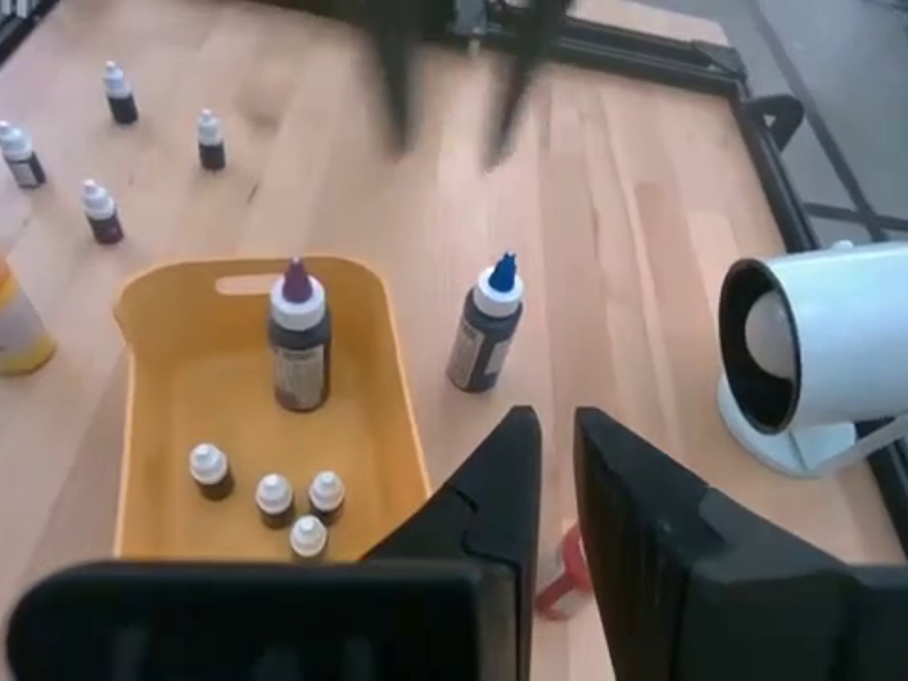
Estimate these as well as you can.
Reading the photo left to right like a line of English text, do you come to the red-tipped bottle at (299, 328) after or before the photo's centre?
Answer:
Before
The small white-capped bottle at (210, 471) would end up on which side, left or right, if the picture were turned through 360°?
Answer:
Left
